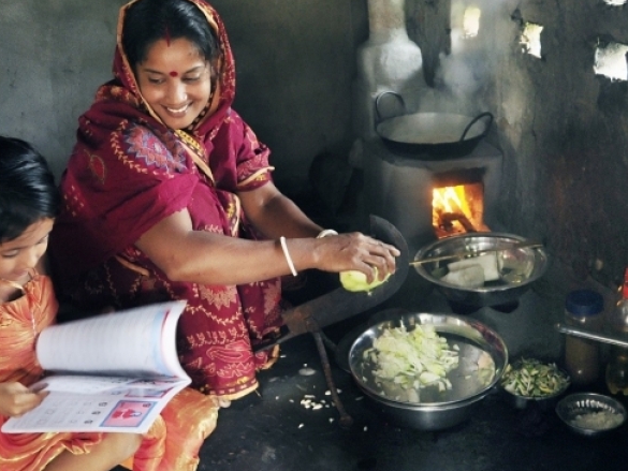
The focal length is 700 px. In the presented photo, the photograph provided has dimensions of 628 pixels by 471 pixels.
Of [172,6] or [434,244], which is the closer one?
[172,6]

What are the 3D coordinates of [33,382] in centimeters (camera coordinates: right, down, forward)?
(-100, 53, 259)

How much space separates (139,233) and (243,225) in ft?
2.55

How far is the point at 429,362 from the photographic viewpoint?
3135mm

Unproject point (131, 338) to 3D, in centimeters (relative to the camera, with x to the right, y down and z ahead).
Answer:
(-61, 35, 240)

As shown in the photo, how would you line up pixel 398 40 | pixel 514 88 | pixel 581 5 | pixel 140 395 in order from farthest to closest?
pixel 398 40 > pixel 514 88 > pixel 581 5 > pixel 140 395

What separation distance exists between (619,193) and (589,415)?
1071 millimetres

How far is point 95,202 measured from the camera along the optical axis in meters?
2.77

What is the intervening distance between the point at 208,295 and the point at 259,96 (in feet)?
8.96

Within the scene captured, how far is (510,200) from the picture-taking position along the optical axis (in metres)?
4.35

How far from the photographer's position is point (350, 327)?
401 centimetres

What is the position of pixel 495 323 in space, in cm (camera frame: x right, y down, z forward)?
(104, 50, 392)

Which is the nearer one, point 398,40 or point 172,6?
point 172,6

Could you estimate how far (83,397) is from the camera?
7.67 feet

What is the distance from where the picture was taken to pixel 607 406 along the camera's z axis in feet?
9.89

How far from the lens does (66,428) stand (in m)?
2.18

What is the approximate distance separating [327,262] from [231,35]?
306cm

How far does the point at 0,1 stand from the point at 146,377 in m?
3.27

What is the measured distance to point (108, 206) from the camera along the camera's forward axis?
2737mm

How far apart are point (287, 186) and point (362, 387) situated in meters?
3.06

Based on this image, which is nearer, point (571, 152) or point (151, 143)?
point (151, 143)

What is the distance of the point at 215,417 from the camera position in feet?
9.30

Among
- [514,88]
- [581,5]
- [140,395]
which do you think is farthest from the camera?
[514,88]
